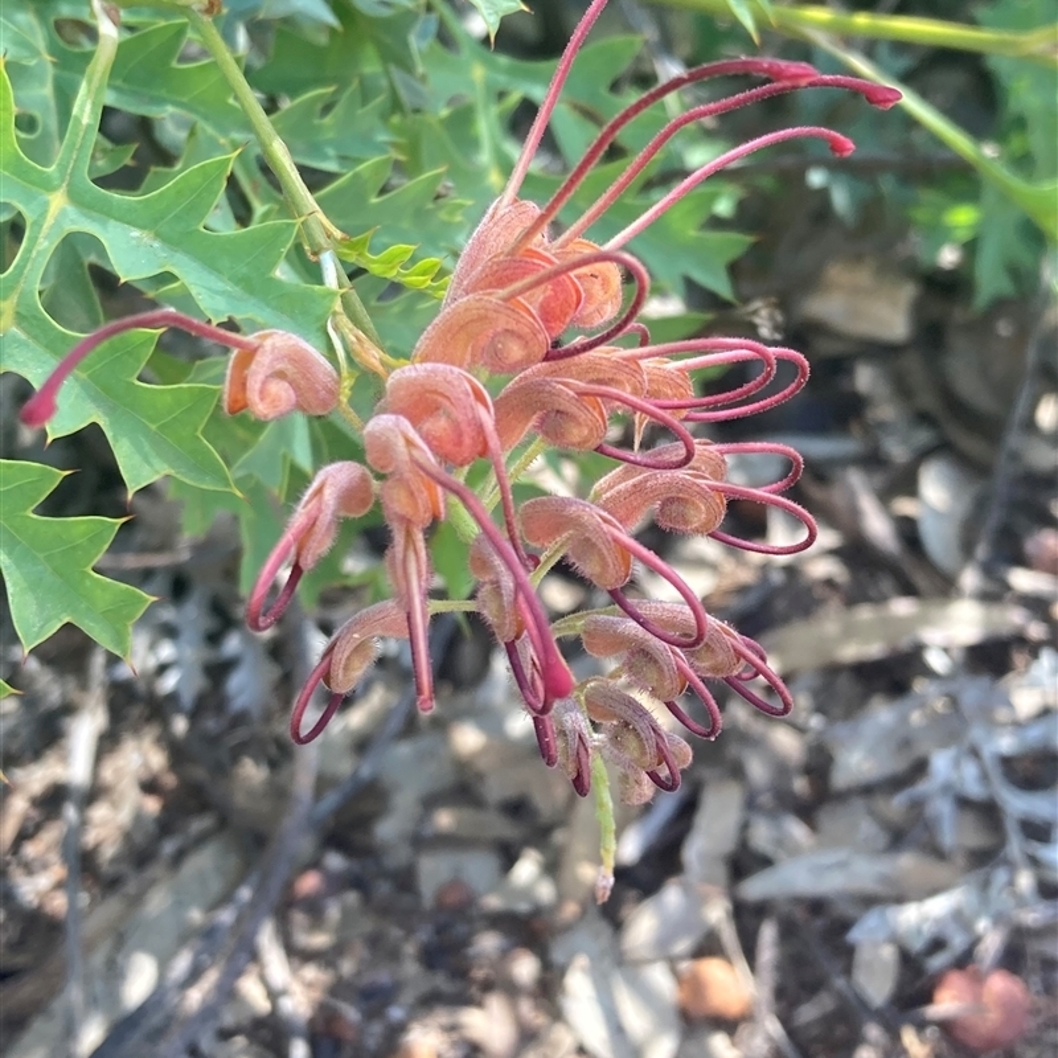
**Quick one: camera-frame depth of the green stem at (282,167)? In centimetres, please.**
Close to 17.9 cm.

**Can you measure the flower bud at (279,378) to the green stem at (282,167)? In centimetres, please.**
It comes to 3.4 cm.

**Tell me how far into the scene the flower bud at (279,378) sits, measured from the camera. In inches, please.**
The depth is 6.1 in.

